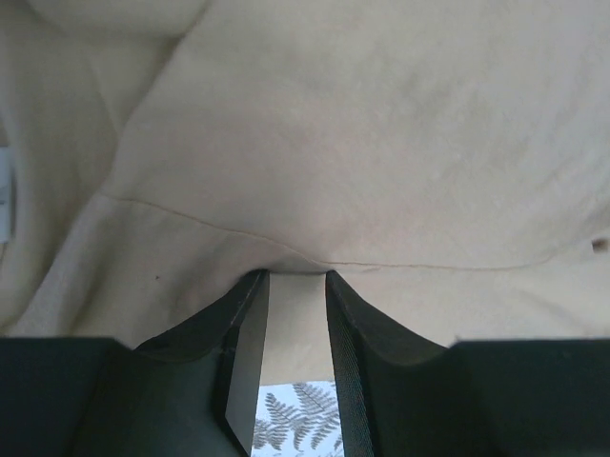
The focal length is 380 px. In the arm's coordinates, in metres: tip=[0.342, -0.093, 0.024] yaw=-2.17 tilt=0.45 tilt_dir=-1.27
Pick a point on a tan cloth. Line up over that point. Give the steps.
Tan cloth: pixel (412, 147)
Going straight down, the gripper lands at: (289, 266)
Error right in the picture ≈ 0.048 m
Error up in the picture ≈ 0.047 m
Picture right, in the arm's axes = (cos(yaw), sin(yaw)) = (cos(-2.17), sin(-2.17)) = (-0.564, -0.826)
Picture up, in the arm's axes = (-sin(yaw), cos(yaw)) = (0.826, -0.564)
Move = error right × picture right + error up × picture up = 0.048 × (-0.564, -0.826) + 0.047 × (0.826, -0.564) = (0.012, -0.066) m
Goal = tip + move = (0.342, -0.093) + (0.012, -0.066) = (0.354, -0.159) m
Length of the move = √(0.012² + (-0.066)²) = 0.067 m
Already lined up (within 0.02 m)? 0.067 ≥ 0.02, so no
